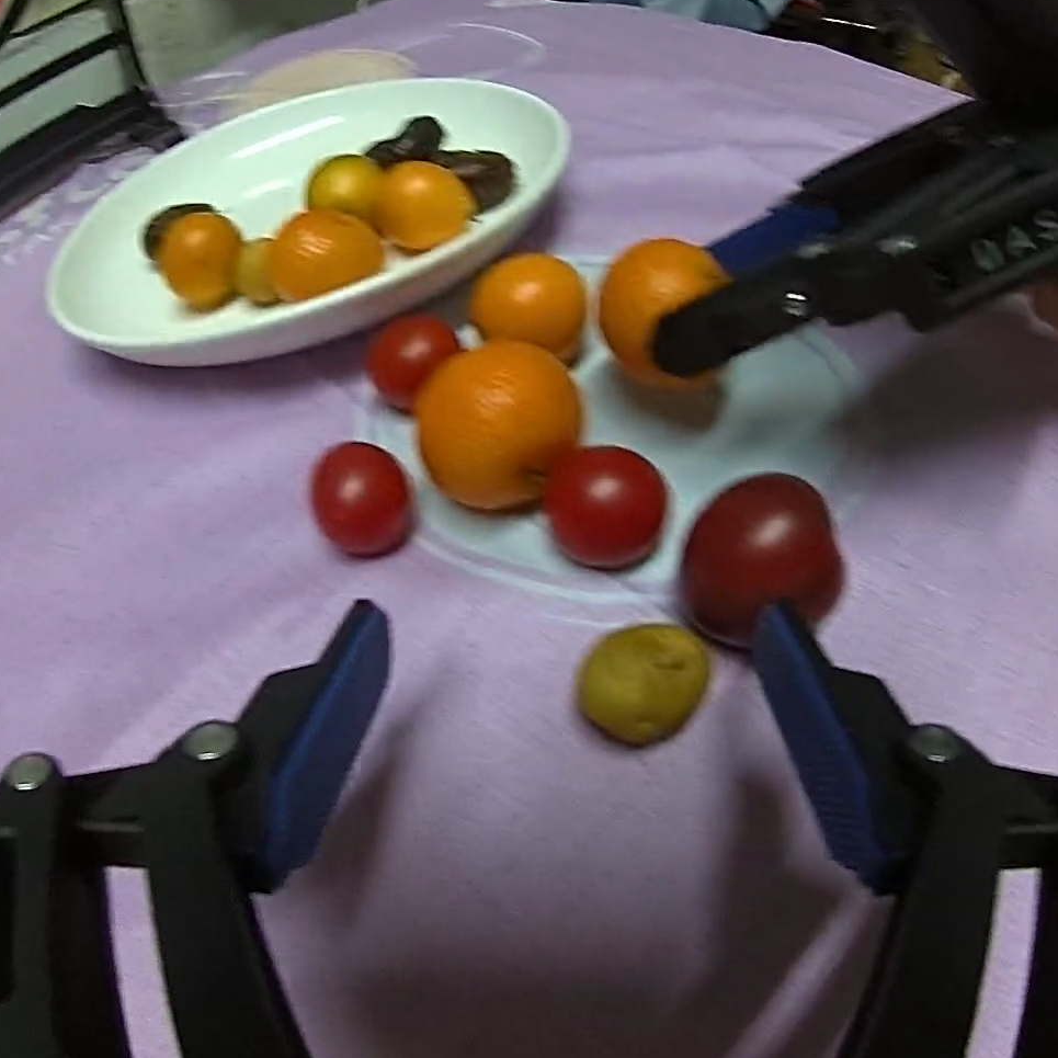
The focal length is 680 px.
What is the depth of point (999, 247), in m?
0.109
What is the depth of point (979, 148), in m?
0.129
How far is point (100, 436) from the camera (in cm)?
20.8
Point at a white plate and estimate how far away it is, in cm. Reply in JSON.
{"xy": [251, 166], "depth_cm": 34.1}
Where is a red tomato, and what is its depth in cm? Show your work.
Pixel: (604, 497)
Opposite edges: (544, 508), (667, 508)
Size in the image = 667 − 544 = 123 px
Actual size ≈ 2.9 cm
Depth = focal length × actual size ÷ size in the image = 680 × 2.9 ÷ 123 = 16.0 cm
